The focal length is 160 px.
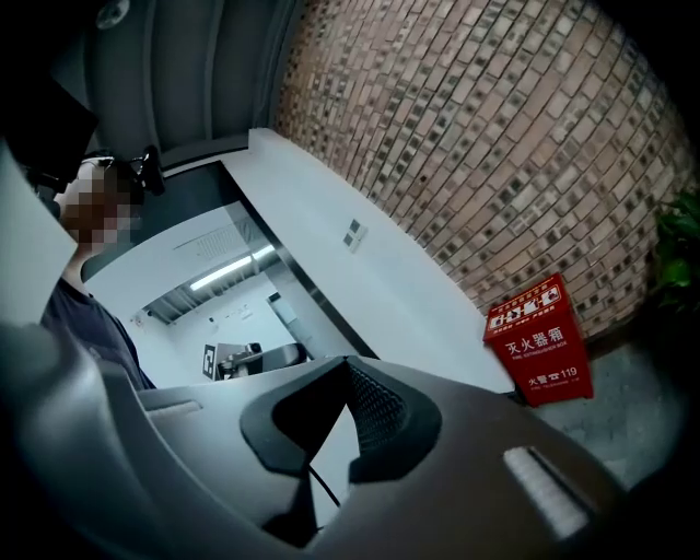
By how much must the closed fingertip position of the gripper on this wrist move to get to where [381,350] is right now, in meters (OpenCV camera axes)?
(0.147, 0.260, 0.551)

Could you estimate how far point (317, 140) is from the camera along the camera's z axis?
90.1 cm

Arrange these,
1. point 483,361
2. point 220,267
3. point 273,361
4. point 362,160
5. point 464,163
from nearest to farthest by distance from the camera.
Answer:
point 273,361
point 464,163
point 483,361
point 362,160
point 220,267

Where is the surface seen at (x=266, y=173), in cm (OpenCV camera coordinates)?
(-61.1, -77.4, 104.1)

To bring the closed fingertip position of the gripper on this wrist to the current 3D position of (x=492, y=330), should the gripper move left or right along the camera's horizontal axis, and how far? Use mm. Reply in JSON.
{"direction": "right", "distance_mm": 599}

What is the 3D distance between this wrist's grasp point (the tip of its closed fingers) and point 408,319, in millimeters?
755

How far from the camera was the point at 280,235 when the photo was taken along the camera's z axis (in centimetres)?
78.9

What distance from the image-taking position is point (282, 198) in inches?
36.93

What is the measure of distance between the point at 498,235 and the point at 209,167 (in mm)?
1927

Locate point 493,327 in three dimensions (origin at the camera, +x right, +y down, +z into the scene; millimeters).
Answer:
(604, 211, 538)

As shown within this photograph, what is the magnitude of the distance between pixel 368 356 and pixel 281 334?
3023 mm

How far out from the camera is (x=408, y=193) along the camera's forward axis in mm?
718

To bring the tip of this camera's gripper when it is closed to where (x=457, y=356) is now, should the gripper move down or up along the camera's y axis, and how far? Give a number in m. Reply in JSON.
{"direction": "down", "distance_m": 0.334}

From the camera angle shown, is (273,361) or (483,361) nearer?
(273,361)

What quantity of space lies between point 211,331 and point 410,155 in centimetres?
403.1

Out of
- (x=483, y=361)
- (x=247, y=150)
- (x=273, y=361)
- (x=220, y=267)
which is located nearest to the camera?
(x=273, y=361)

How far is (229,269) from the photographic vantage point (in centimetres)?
266.9

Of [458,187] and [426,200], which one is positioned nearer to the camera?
[458,187]

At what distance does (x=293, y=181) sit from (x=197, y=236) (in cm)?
137.3

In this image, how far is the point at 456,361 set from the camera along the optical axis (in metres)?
0.68

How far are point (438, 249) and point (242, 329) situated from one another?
11.754 feet

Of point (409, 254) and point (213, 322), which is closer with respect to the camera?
point (409, 254)

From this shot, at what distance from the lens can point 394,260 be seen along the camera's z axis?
2.558 ft

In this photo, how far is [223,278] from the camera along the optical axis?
3004 millimetres

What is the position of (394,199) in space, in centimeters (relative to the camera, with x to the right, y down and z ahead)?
(23.6, -39.6, 78.5)

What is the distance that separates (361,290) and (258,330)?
3093mm

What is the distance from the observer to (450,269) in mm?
748
